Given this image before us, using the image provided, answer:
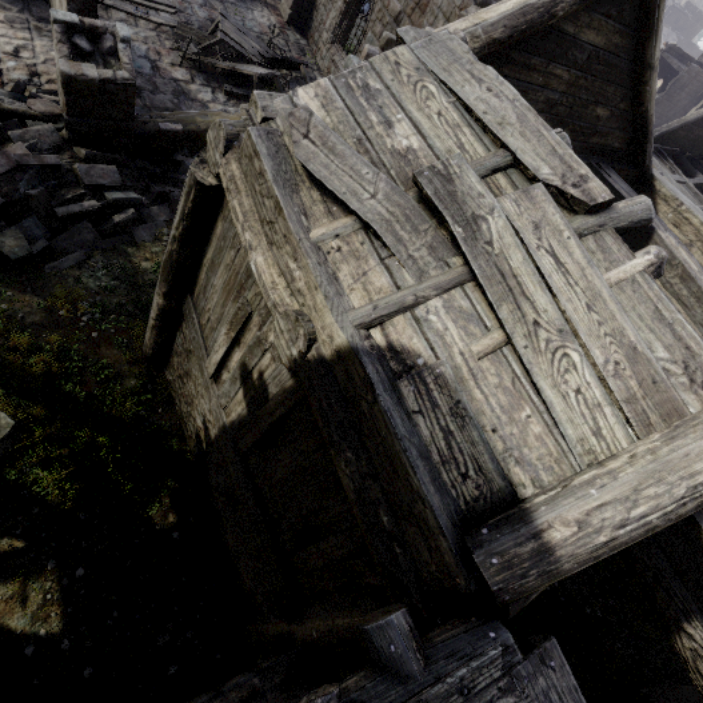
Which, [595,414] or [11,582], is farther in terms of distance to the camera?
[11,582]

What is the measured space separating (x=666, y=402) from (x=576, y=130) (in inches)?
232

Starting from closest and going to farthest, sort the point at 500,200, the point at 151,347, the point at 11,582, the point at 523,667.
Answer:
1. the point at 523,667
2. the point at 500,200
3. the point at 11,582
4. the point at 151,347

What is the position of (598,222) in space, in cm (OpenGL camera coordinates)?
(202, 106, -355)

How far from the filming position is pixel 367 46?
453 inches

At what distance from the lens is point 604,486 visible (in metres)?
2.54

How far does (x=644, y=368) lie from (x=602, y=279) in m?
0.73

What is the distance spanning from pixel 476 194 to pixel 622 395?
1.86 meters

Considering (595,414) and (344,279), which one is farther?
(344,279)

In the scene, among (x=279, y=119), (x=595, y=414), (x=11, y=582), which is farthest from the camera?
(x=11, y=582)

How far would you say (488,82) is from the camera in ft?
13.4

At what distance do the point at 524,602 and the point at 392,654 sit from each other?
90cm

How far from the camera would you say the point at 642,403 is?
3010mm

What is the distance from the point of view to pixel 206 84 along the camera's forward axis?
14.2 m

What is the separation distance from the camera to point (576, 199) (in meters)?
3.54

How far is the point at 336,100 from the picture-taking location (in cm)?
434

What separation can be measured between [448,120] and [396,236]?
4.73ft

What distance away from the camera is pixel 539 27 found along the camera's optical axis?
4962 mm

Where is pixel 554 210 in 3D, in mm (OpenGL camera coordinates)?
(1638, 1144, -3496)

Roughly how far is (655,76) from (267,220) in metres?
6.73

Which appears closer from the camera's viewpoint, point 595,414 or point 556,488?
point 556,488

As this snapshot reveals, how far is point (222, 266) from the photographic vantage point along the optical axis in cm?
516

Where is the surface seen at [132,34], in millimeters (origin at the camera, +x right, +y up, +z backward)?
(-7129, 10332, -13791)
